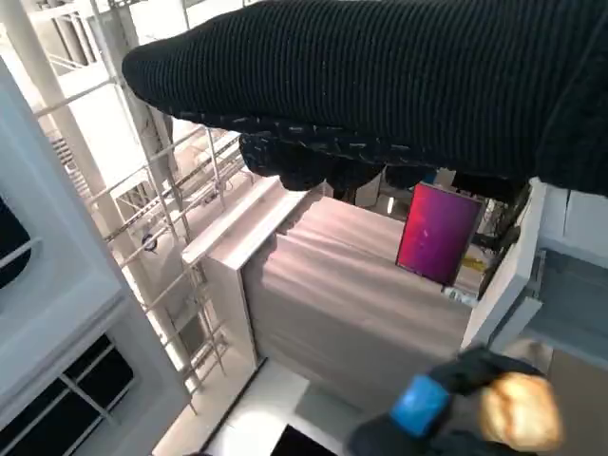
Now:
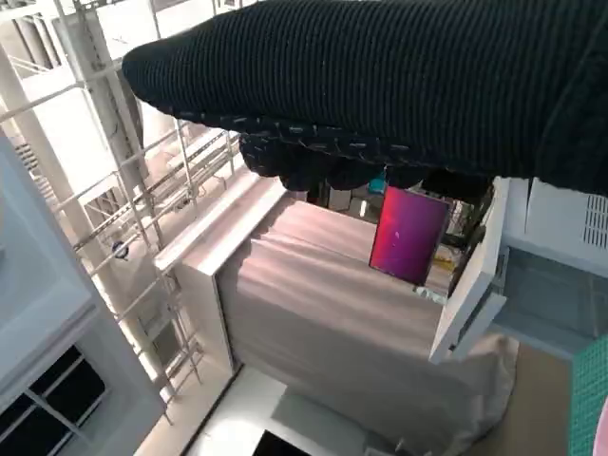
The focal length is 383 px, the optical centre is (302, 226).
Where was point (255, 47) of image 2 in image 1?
moved
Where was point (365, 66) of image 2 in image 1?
on the gripper
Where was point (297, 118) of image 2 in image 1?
on the gripper
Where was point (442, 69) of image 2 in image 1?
on the gripper
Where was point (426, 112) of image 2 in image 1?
on the gripper
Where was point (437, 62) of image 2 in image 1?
on the gripper
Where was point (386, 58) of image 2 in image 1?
on the gripper
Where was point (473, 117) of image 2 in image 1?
on the gripper
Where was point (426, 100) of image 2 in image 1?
on the gripper
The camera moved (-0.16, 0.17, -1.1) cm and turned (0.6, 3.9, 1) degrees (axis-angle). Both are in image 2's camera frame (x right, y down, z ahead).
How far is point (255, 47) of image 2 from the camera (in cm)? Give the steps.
Same point in image 1: it moved, so can't triangulate
Depth ≈ 7.3 cm
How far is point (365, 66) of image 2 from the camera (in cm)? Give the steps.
Same point in image 1: it moves with the camera, so can't triangulate
Depth ≈ 6.6 cm
